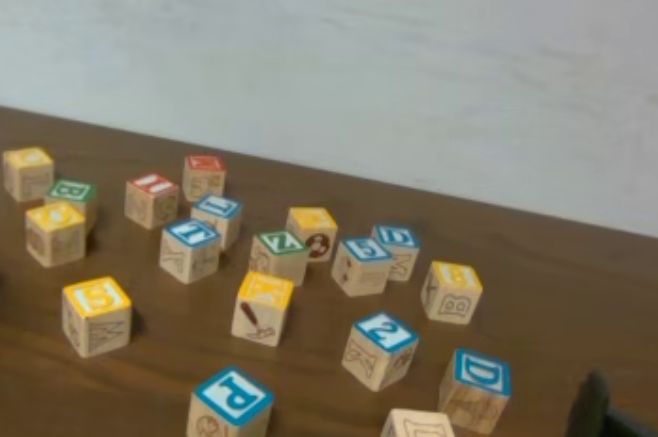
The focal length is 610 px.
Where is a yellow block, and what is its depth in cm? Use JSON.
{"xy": [98, 296], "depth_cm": 34.5}
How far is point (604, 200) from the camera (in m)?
0.607
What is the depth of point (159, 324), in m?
0.380
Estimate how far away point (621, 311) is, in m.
0.486
